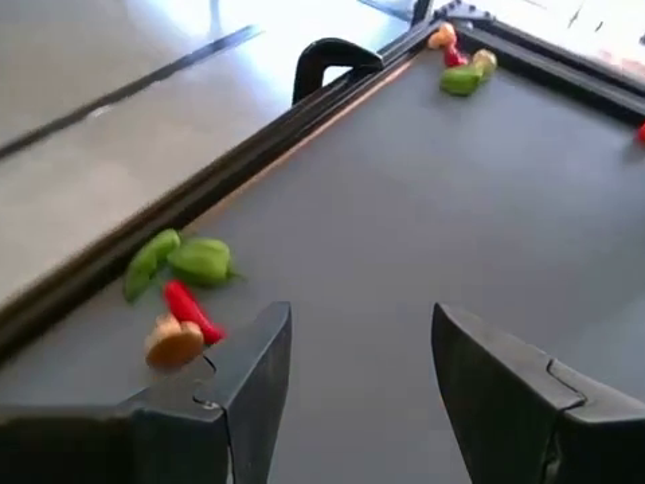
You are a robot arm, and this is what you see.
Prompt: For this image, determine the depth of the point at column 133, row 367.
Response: The camera is 240 mm from the point at column 133, row 367.

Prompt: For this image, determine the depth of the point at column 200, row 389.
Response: The camera is 62 mm from the point at column 200, row 389.

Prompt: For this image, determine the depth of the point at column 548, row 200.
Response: The camera is 360 mm from the point at column 548, row 200.

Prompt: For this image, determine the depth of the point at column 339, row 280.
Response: The camera is 288 mm from the point at column 339, row 280.

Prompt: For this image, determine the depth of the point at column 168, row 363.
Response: The camera is 242 mm from the point at column 168, row 363.

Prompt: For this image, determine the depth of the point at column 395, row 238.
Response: The camera is 315 mm from the point at column 395, row 238.

